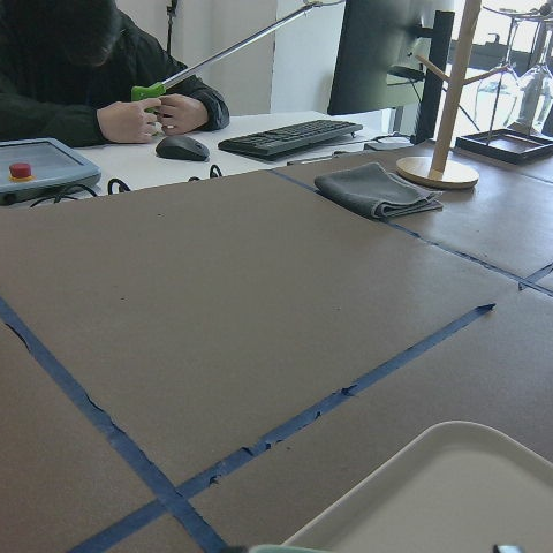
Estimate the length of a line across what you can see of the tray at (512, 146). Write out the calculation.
Real span ≈ 18.5 cm
Opposite edges: (462, 136), (551, 155)
Span in pixels = sqrt((551 - 462)^2 + (155 - 136)^2) = 91 px
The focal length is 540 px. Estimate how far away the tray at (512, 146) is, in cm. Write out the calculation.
Depth = focal length * real span / span in pixels = 540 * 18.5 / 91 = 109.8 cm
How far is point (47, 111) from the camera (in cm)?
106.8
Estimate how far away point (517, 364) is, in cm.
39.8
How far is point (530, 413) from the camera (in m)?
0.351
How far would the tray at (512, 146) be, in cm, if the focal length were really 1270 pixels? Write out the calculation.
Depth = focal length * real span / span in pixels = 1270 * 18.5 / 91 = 258.2 cm
